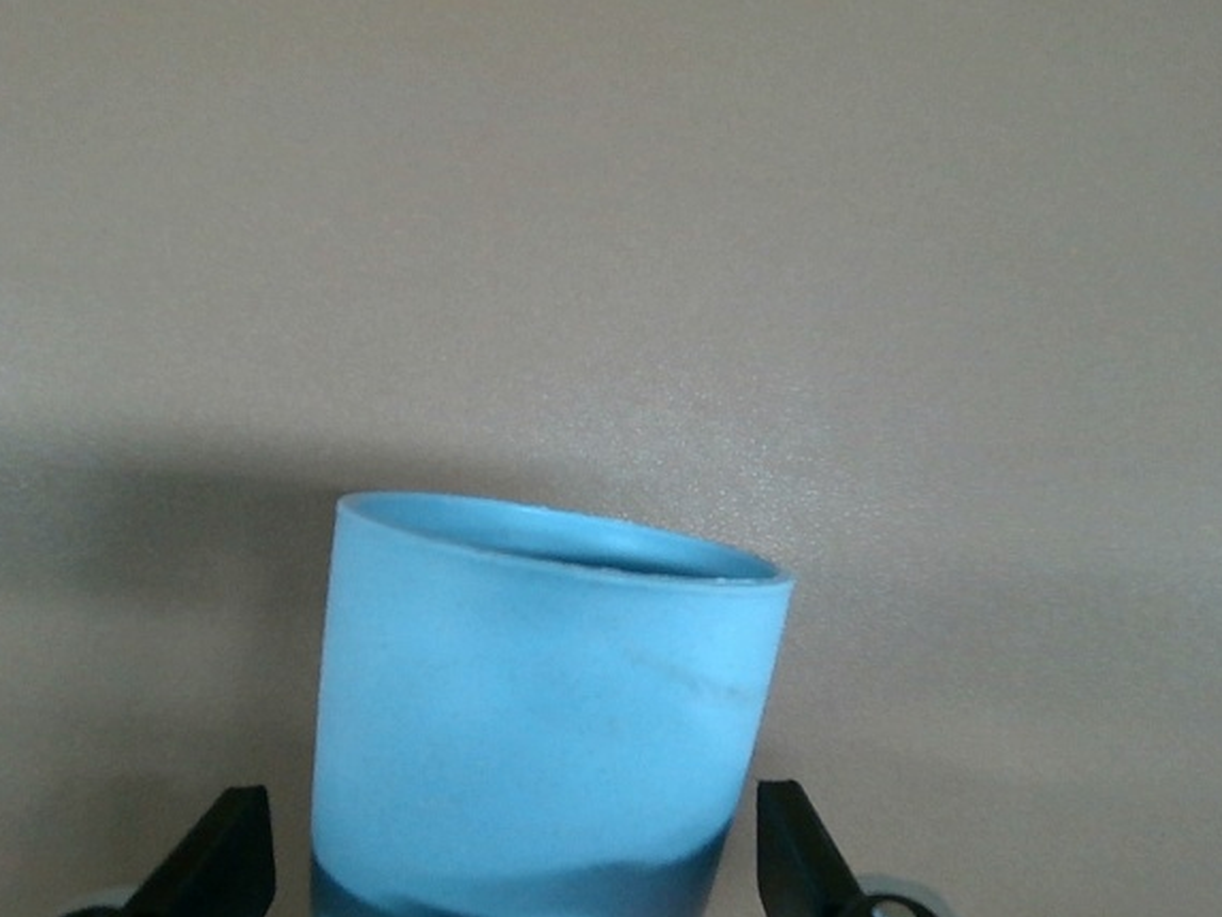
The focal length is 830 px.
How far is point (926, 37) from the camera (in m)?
0.19
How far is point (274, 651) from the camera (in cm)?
17.6
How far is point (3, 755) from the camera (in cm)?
17.0
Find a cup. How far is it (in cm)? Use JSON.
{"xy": [544, 687], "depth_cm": 10.7}
